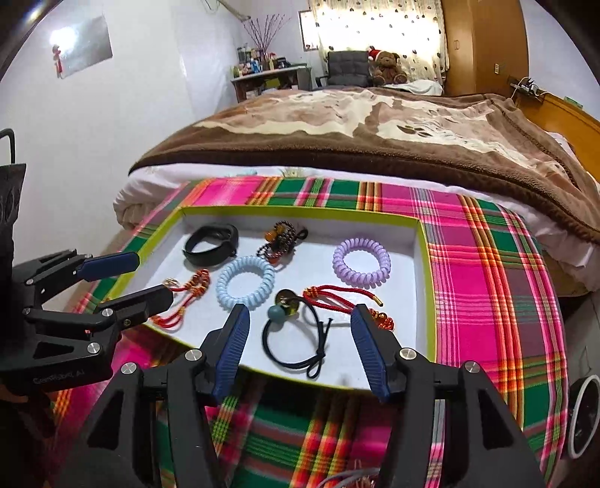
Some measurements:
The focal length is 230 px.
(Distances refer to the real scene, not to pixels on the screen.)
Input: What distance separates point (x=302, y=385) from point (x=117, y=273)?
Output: 17.1 cm.
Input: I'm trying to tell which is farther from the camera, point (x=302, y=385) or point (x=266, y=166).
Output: Point (x=266, y=166).
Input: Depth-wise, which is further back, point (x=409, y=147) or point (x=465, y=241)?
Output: Point (x=409, y=147).
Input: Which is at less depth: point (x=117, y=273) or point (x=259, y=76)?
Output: Point (x=117, y=273).
